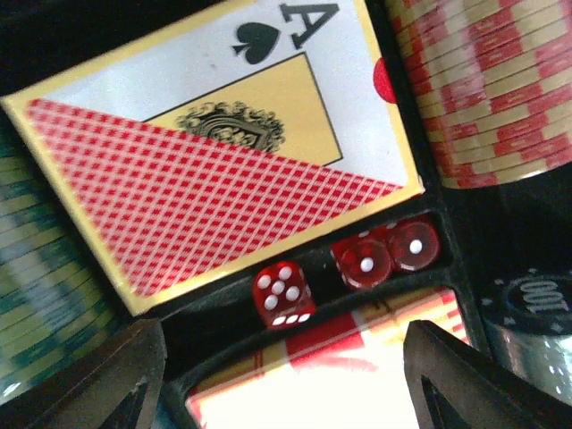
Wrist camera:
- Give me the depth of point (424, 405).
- 8.3 centimetres.
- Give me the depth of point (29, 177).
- 9.0 centimetres.
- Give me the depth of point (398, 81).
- 9.4 centimetres.
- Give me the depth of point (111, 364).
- 6.9 centimetres.
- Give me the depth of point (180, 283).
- 9.7 centimetres.
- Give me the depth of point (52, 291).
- 8.6 centimetres.
